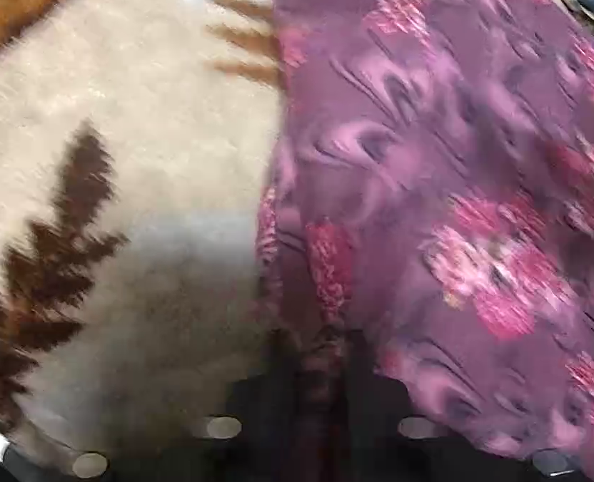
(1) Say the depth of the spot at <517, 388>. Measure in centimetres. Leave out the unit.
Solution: 13.3
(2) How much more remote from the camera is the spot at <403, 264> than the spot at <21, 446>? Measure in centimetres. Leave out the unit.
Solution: 3.8
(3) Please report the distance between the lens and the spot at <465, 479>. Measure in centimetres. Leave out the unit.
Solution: 6.3
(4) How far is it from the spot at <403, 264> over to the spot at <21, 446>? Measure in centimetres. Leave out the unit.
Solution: 12.2
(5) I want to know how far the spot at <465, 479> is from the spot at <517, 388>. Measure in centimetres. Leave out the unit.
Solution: 8.5
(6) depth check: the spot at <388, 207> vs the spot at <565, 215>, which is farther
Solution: spot at <565, 215>
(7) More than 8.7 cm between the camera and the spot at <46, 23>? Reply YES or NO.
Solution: YES
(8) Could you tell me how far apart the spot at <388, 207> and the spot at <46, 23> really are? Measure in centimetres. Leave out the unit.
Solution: 12.9
